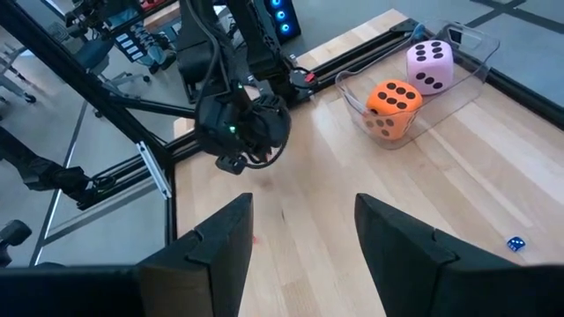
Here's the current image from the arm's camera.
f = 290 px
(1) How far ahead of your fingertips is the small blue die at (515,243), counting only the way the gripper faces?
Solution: Along where the gripper points, the separation between its tips and the small blue die at (515,243) is 224 millimetres.
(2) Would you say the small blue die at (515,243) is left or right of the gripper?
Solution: In the photo, the small blue die at (515,243) is found to the right of the gripper.
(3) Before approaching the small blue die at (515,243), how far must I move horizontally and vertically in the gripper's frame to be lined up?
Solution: To line the gripper up with the small blue die at (515,243) in its own frame, it should move 309 millimetres right and 189 millimetres down.
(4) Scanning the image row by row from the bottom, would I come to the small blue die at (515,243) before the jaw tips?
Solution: Yes.
